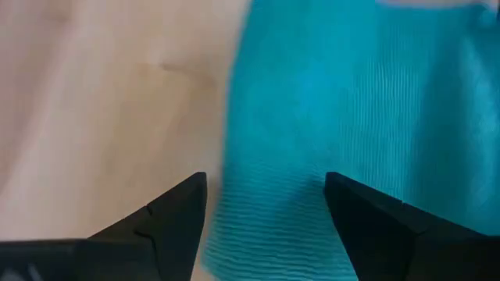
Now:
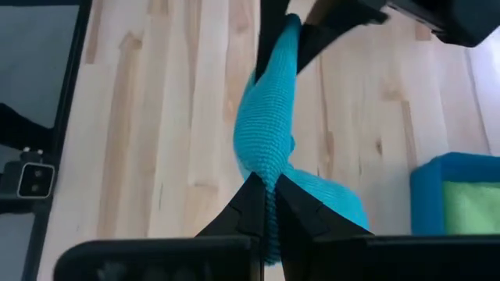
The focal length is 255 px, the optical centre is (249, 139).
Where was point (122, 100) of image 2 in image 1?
out of view
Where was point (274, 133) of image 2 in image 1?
moved
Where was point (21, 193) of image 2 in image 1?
out of view
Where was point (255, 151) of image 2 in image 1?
moved
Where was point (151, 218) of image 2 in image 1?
[36, 129]
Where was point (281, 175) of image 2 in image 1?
on the gripper
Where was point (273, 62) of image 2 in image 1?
moved
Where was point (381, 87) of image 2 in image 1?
out of view
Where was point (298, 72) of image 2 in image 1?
moved
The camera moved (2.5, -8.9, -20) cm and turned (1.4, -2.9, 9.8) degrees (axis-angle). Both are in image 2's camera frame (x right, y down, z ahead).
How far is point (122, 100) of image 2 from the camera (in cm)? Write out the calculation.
Same point in image 1: out of view, so can't triangulate
Estimated depth ≈ 37.9 cm
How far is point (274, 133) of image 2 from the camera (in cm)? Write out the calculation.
Same point in image 1: it moved, so can't triangulate
Estimated depth ≈ 10.8 cm
